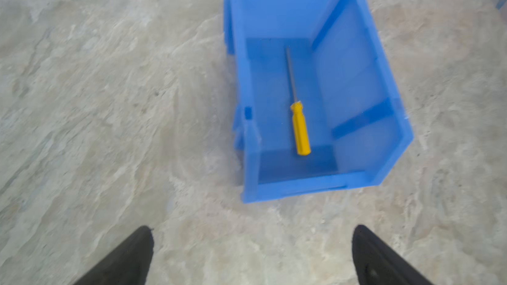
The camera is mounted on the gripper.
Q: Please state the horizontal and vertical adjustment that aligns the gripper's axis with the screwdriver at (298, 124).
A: Right by 6.5cm, down by 4.6cm.
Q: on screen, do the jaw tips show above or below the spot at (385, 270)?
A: Above.
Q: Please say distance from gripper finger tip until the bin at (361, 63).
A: Approximately 20.7cm.
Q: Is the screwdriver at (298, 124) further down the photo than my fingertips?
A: No.
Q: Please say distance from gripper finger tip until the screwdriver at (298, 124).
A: Approximately 20.1cm.
